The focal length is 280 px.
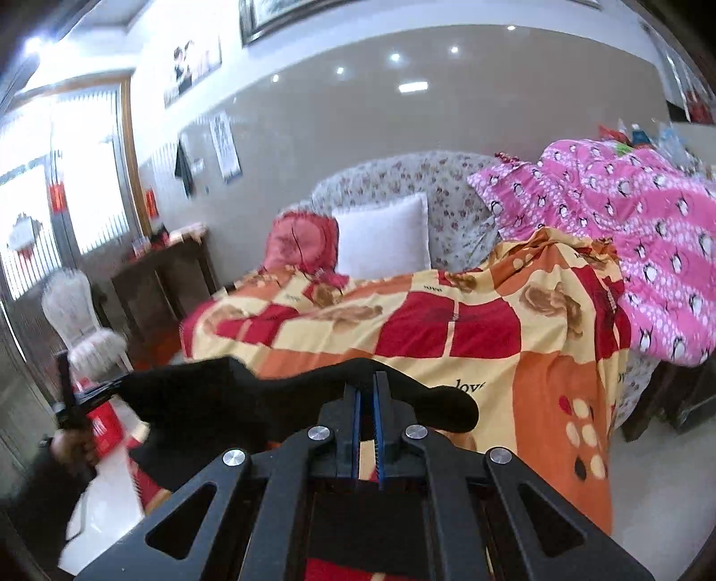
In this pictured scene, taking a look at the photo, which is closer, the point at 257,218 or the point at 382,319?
the point at 382,319

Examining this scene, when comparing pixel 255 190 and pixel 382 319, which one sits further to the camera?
pixel 255 190

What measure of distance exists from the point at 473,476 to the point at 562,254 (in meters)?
0.802

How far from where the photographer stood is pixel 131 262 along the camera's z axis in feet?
4.464

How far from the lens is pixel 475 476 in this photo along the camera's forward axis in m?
0.062

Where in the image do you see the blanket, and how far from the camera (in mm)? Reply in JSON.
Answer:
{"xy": [448, 322], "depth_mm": 486}

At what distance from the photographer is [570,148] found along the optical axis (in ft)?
2.558

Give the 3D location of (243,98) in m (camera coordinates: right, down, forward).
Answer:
(-0.776, -1.359, 1.279)

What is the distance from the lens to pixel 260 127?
4.462ft

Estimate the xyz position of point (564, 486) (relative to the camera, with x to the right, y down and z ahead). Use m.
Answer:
(0.227, 0.202, 0.197)

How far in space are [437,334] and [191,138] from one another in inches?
88.05

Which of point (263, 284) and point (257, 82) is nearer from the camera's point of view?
point (263, 284)

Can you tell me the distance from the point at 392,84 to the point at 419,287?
3.643ft

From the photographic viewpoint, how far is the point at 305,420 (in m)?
0.130

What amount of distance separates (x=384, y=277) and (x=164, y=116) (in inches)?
94.66

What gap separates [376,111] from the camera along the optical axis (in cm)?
115.3

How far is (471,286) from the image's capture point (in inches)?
30.00

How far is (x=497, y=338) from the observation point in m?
0.433

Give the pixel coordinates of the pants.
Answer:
(215,398)
